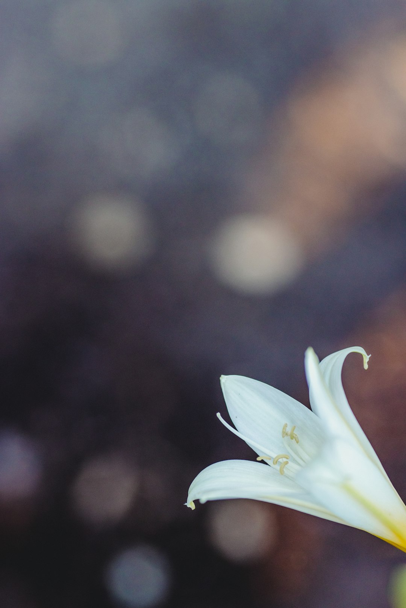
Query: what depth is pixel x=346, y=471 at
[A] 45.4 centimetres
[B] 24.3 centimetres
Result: B
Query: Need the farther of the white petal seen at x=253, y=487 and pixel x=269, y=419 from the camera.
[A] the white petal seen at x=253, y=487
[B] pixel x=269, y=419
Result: B
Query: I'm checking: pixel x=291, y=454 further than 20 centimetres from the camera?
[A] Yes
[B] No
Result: A
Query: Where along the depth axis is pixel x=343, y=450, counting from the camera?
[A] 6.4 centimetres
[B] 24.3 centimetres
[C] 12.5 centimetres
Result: B
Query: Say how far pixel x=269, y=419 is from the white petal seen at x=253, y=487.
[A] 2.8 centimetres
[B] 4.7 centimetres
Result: B
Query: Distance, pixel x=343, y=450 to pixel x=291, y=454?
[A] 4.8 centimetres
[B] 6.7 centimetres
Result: A
